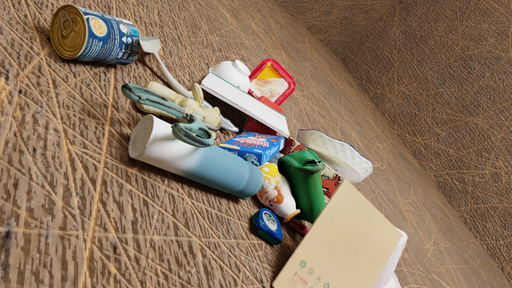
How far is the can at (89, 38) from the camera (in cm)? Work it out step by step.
Edge pixels: (50, 28), (140, 48)
Physical span across the view ≈ 14.2 cm
Span in the image = √((140 − 50)² + (48 − 28)²) = 92 px
Focal length ≈ 370 px
Distance from the camera = focal length × physical span / span in the image = 370 × 14.2 / 92 = 57.1 cm
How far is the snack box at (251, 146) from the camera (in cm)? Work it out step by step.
Edge pixels: (221, 143), (278, 152)
Physical span across the view ≈ 11.0 cm
Span in the image = √((278 − 221)² + (152 − 143)²) = 58 px
Distance from the camera = focal length × physical span / span in the image = 370 × 11.0 / 58 = 70.2 cm
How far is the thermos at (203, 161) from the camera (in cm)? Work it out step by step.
Edge pixels: (132, 133), (263, 181)
Physical span across the view ≈ 21.3 cm
Span in the image = √((263 − 132)² + (181 − 133)²) = 140 px
Distance from the camera = focal length × physical span / span in the image = 370 × 21.3 / 140 = 56.3 cm
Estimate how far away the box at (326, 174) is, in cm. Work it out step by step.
Edge pixels: (284, 138), (335, 189)
Physical span across the view ≈ 16.1 cm
Span in the image = √((335 − 284)² + (189 − 138)²) = 72 px
Distance from the camera = focal length × physical span / span in the image = 370 × 16.1 / 72 = 82.7 cm
